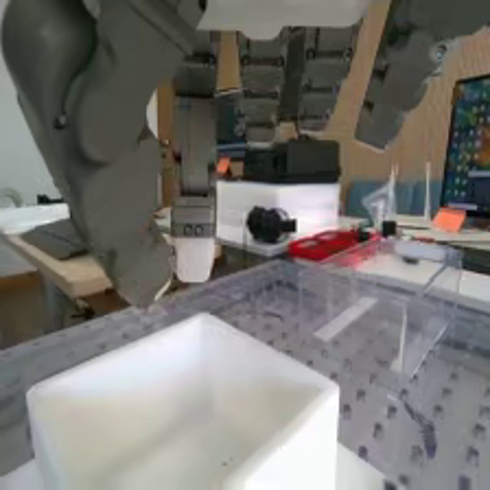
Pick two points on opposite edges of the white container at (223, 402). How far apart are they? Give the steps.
True size ≈ 14.0 cm
Edges: (29, 402), (337, 402)
Size in pixels = 337 − 29 = 308 px
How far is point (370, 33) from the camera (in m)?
2.77
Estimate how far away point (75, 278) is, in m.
0.63
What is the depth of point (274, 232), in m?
1.01
